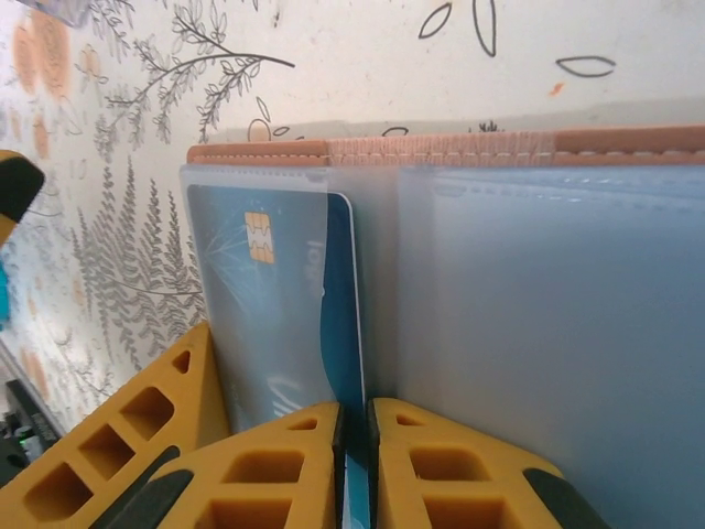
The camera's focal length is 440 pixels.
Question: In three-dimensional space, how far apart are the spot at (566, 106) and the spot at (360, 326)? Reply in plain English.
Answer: Around 5.5 centimeters.

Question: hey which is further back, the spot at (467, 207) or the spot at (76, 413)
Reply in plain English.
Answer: The spot at (76, 413) is the more distant one.

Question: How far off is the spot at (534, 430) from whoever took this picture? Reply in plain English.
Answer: 6.9 centimeters from the camera.

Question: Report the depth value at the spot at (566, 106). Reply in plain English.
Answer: It's 6.2 centimeters away.

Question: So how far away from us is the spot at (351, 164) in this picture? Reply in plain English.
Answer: I'd say 8.7 centimeters.

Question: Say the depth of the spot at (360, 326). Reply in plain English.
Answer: Maybe 9.1 centimeters.

